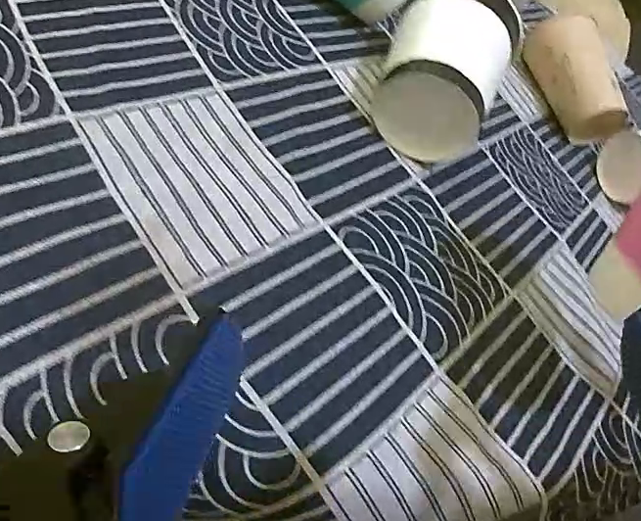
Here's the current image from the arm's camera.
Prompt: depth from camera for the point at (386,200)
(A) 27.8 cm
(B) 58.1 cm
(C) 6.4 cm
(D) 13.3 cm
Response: A

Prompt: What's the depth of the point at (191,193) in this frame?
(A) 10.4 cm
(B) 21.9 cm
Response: B

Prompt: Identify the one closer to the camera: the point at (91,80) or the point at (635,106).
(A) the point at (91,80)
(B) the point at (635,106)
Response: A

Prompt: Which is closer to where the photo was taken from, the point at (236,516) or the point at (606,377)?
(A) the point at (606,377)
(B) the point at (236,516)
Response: B

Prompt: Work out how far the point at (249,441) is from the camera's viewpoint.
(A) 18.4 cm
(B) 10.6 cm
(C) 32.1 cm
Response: A

